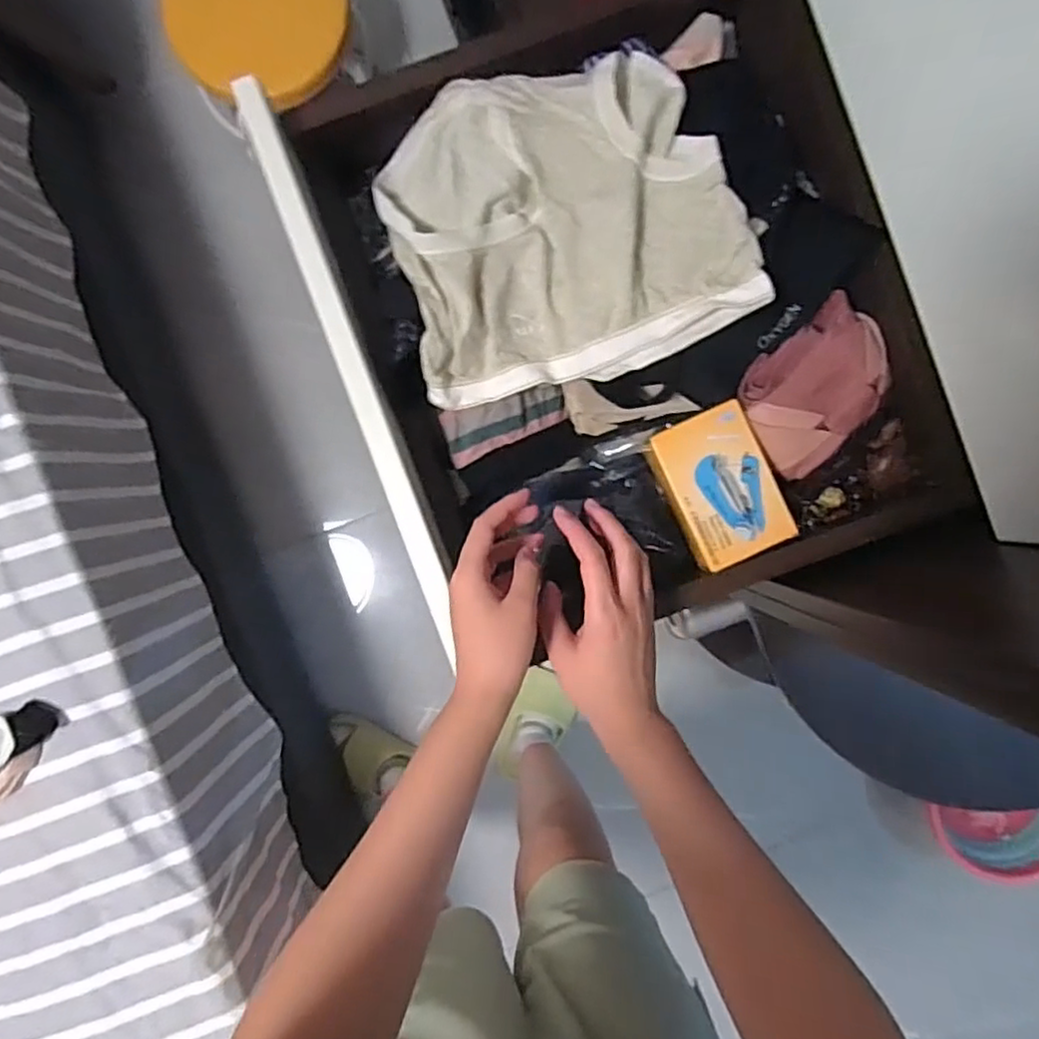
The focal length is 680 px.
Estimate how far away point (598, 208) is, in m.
0.47
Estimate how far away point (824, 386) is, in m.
0.51
